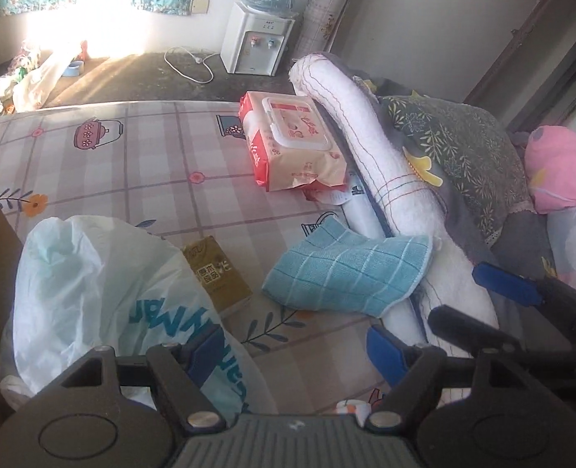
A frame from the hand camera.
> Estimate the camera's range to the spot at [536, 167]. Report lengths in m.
0.605 meters
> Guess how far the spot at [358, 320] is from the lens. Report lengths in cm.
31.6 centimeters
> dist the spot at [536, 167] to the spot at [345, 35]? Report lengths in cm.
135.0 centimeters
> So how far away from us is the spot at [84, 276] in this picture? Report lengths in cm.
14.4 centimeters
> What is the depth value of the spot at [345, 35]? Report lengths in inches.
58.8 inches
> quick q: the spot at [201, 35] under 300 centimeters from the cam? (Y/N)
Y
